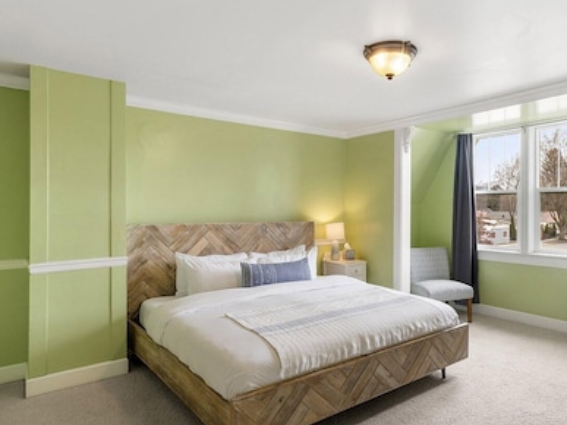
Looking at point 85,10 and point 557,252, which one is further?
point 557,252

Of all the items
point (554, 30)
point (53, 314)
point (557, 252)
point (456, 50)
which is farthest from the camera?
point (557, 252)

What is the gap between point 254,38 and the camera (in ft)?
8.42

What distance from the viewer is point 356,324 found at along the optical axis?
9.10 feet

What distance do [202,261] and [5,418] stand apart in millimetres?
1691

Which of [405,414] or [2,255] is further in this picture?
[2,255]

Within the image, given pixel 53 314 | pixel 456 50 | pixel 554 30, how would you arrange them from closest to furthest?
pixel 554 30, pixel 456 50, pixel 53 314

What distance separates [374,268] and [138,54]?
11.2 ft

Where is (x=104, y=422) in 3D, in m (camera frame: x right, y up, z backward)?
(-1.12, -1.37, -2.90)

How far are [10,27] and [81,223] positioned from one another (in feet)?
4.81

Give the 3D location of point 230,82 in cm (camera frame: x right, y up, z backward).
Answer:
(-41, 110, -352)

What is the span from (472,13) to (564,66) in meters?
1.25

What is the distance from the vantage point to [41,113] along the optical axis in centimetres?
340

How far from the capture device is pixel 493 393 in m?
2.83

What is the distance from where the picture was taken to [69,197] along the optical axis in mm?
3509

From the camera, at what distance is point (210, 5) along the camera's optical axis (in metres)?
2.18

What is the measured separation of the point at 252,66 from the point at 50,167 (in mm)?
1724

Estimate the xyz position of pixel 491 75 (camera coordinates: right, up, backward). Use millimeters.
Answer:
(1640, 1080, -2902)

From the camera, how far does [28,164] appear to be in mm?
3746

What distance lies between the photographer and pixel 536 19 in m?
1.98

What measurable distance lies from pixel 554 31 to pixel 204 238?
353 cm

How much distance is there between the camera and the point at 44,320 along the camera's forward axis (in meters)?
3.45

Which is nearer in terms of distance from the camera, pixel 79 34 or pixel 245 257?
pixel 79 34
